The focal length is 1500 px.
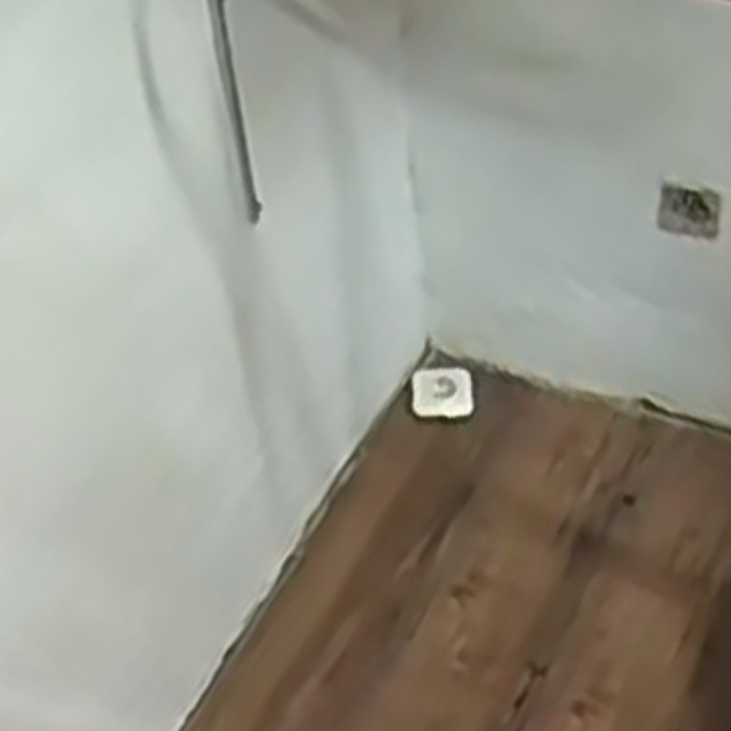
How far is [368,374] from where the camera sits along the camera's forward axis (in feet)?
6.639

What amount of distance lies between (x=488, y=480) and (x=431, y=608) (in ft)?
0.708

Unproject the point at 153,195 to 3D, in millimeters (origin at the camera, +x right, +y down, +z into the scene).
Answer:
(-207, -165, 1458)

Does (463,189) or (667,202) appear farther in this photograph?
(463,189)

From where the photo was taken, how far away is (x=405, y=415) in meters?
2.089

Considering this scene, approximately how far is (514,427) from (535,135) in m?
0.426

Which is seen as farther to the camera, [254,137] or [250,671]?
[250,671]

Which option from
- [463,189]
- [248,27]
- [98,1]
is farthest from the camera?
[463,189]

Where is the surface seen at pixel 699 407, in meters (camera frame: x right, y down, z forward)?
(0.459, 0.057, 2.068)

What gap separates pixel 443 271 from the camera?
6.977ft

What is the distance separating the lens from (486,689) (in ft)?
5.975

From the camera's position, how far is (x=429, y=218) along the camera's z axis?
2.054 m

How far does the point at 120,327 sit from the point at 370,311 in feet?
1.920

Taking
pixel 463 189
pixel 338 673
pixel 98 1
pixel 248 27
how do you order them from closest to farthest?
1. pixel 98 1
2. pixel 248 27
3. pixel 338 673
4. pixel 463 189

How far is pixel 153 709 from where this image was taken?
1.624 m

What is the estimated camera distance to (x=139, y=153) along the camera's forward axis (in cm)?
142.6

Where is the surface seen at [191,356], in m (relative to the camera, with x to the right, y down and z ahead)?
(-0.182, -0.010, 1.575)

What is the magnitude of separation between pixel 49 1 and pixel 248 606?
2.744 ft

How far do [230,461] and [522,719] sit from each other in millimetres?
451

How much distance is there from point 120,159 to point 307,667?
65.4 cm

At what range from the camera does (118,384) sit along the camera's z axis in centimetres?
147.2

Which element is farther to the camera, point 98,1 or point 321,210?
point 321,210

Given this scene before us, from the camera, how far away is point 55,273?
137.4cm
